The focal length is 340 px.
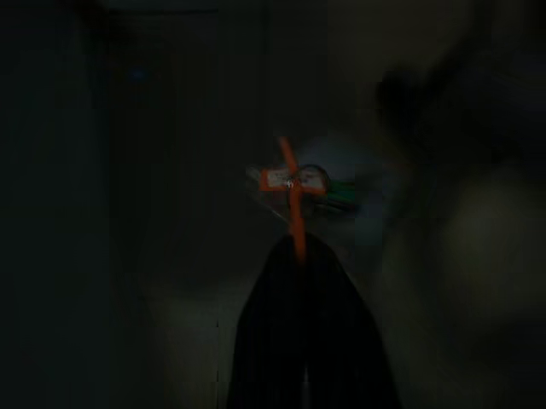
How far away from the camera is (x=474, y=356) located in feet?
2.75

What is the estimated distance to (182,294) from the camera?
85.1 centimetres

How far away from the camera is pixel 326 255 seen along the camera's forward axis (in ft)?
0.30

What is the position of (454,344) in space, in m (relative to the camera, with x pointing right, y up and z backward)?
(0.445, -0.341, -0.832)

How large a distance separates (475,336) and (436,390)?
178mm

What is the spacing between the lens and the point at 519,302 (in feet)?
2.63

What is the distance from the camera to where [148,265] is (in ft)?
2.75

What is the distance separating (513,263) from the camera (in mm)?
792

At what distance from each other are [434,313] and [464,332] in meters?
0.09

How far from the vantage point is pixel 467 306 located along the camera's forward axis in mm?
812

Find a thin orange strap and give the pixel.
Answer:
(293,184)

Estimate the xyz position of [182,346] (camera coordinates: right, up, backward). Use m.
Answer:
(-0.238, -0.374, -0.906)

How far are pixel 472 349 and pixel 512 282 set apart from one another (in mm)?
192

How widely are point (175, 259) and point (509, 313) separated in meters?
0.81

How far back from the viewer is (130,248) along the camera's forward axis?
832 mm
